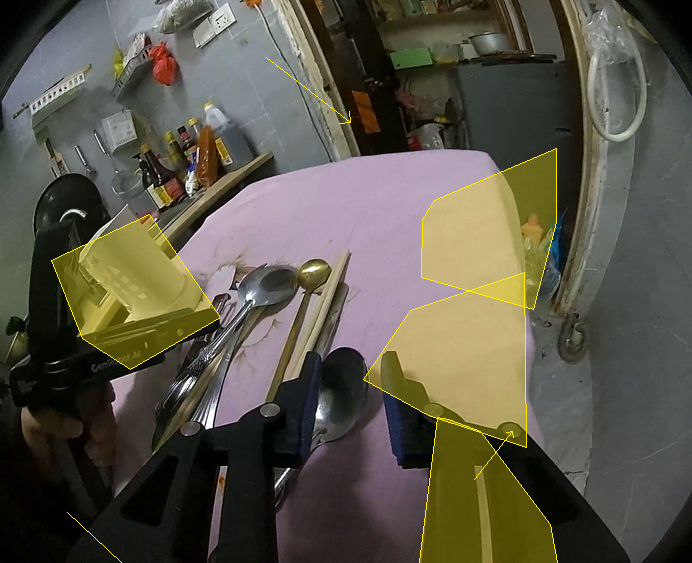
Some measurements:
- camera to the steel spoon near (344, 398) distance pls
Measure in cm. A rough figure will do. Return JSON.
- {"answer_cm": 11}
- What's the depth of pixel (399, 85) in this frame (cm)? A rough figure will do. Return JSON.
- {"answer_cm": 127}
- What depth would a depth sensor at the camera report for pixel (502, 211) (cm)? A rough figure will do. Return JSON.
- {"answer_cm": 21}
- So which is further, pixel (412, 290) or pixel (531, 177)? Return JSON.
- {"answer": "pixel (531, 177)"}
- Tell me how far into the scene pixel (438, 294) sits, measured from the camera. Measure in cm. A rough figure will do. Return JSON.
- {"answer_cm": 17}
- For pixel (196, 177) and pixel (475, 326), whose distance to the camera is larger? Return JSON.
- {"answer": "pixel (196, 177)"}
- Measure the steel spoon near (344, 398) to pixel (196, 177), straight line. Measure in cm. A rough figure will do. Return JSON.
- {"answer_cm": 89}
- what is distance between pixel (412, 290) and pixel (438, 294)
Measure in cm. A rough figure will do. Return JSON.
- {"answer_cm": 2}
